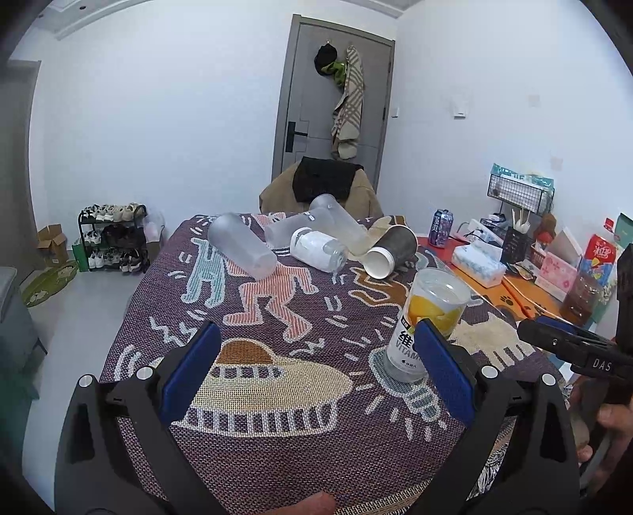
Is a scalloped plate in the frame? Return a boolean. False
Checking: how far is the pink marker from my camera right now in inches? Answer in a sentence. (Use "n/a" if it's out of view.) n/a
which one closer to camera, the coat at x=321, y=186 or the point at x=167, y=343? Answer in a sentence. (Use "n/a" if it's out of view.) Of the two, the coat at x=321, y=186 and the point at x=167, y=343, the one nearest the camera is the point at x=167, y=343.
Please report the distance between the lens and the dark paper cup. (Unit: inches) Answer in a sentence. (Use "n/a" if it's out of view.) The distance from the camera to the dark paper cup is 18.5 inches.
Point to a shoe rack. (Use "n/a" if it's out of view.) x=113, y=238
